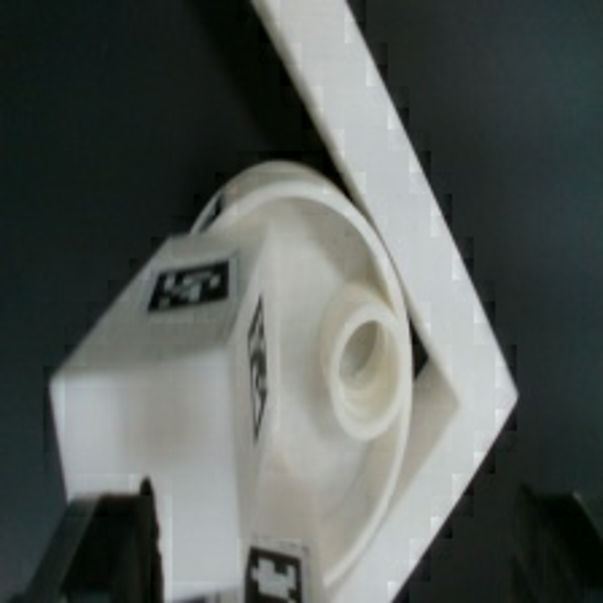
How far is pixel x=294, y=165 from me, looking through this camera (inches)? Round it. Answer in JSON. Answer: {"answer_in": 7}
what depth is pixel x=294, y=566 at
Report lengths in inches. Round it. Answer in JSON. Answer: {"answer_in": 6}
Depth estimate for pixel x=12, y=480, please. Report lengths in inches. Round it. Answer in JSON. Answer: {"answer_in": 7}
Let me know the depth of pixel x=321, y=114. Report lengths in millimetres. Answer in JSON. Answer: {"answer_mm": 150}
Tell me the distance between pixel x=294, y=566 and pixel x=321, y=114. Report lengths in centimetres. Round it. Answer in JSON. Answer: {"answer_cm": 9}
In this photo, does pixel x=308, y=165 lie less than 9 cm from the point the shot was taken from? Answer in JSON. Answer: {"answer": false}
